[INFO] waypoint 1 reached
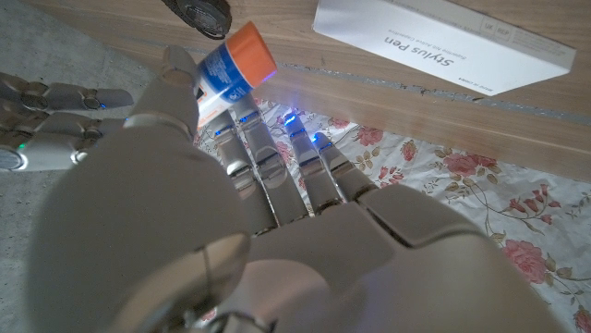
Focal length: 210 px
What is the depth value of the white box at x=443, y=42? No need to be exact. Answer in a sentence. The z-distance from the camera to the white box at x=443, y=42 is 16 cm.
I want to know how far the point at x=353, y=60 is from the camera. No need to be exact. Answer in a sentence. The camera's distance to the point at x=353, y=60 comes out to 26 cm.
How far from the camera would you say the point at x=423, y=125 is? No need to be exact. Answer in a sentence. Relative to the camera, the point at x=423, y=125 sits at a depth of 39 cm.
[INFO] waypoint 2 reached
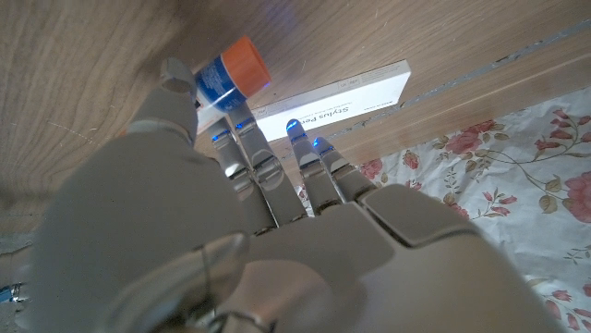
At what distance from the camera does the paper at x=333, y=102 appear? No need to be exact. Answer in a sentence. The range from the camera to the paper at x=333, y=102 is 23 cm.
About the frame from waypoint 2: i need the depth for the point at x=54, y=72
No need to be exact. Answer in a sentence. From where the picture was taken, the point at x=54, y=72 is about 15 cm away.
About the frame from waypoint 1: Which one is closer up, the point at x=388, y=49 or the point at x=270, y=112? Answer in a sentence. Of the point at x=388, y=49 and the point at x=270, y=112, the shallower in depth is the point at x=388, y=49.
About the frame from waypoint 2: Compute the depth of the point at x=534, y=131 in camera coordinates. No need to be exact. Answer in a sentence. The camera depth at the point at x=534, y=131 is 40 cm.
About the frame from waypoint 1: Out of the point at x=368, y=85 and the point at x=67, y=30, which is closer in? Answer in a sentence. Between the point at x=368, y=85 and the point at x=67, y=30, the lens is nearest to the point at x=368, y=85.
